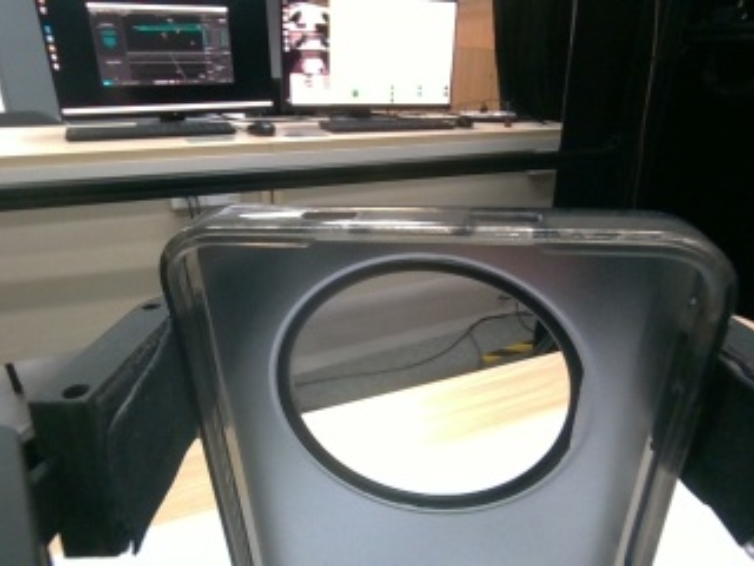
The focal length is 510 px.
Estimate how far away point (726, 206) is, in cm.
135.5
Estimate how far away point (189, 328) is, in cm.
7.6
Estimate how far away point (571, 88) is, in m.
1.271
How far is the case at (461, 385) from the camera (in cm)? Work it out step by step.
Real span ~ 7.3 cm
Edges: (196, 385), (703, 385)
Span in pixels = 703 - 196 = 507 px
Distance = focal length * real span / span in pixels = 510 * 7.3 / 507 = 7.3 cm
